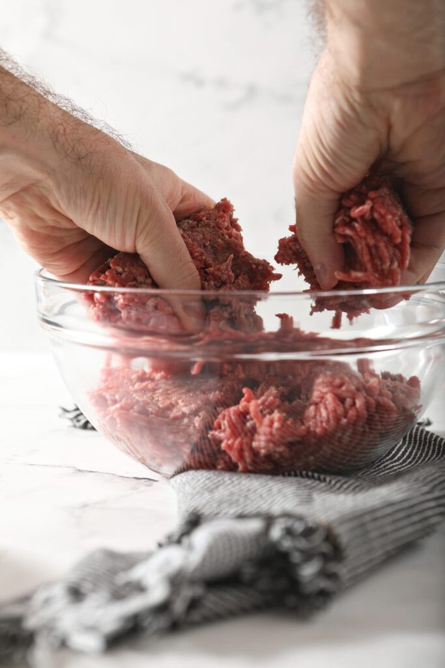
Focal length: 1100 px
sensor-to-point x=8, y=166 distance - 708 mm
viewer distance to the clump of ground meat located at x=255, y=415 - 637 mm
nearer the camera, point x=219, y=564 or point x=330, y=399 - point x=219, y=564
